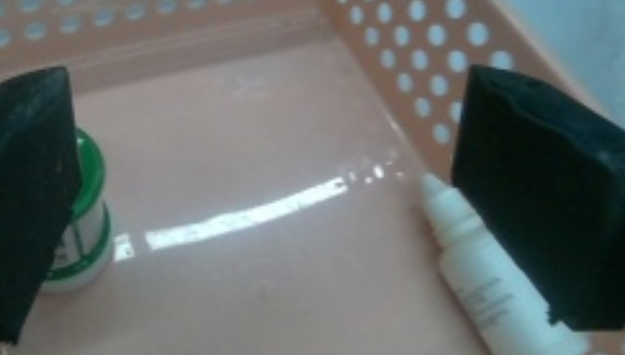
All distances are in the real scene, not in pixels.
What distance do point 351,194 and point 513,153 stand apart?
6.14 inches

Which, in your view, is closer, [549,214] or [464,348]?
[549,214]

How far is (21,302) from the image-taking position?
7.8 cm

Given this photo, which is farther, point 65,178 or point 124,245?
point 124,245

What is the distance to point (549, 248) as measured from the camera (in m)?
0.09

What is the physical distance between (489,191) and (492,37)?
0.432 ft

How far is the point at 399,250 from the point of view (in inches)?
9.61

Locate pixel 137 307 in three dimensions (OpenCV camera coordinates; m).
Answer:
(-0.065, 0.048, 0.203)

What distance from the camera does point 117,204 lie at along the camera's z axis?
0.22 metres

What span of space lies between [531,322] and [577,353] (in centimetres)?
1.7

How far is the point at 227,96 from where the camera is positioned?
0.853ft

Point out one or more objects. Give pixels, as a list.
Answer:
- green-capped jar [81,217]

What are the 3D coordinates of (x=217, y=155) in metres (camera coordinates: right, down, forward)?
(-0.042, -0.010, 0.243)

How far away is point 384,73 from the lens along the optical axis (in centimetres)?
27.3

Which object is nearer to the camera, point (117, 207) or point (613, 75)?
point (117, 207)

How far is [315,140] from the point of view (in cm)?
26.1

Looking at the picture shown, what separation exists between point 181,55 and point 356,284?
13.4 centimetres

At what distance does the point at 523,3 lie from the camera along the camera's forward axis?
0.35 metres
